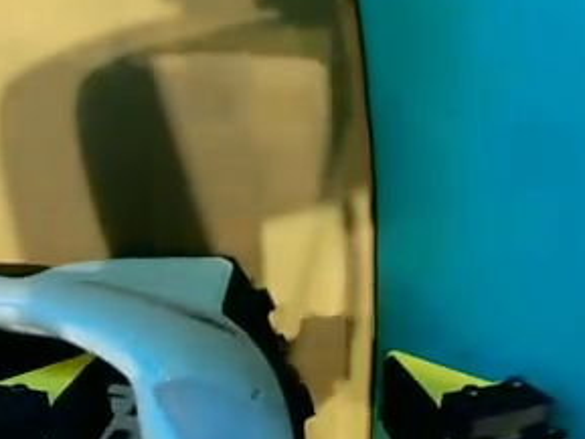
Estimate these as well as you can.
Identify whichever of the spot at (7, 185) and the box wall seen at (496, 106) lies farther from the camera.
spot at (7, 185)
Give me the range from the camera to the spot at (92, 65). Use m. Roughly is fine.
0.17
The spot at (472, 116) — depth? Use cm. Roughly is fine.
12
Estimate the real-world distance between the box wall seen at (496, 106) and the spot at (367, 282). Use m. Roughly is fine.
0.10
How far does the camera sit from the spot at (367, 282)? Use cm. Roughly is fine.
19
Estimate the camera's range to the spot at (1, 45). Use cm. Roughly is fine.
16
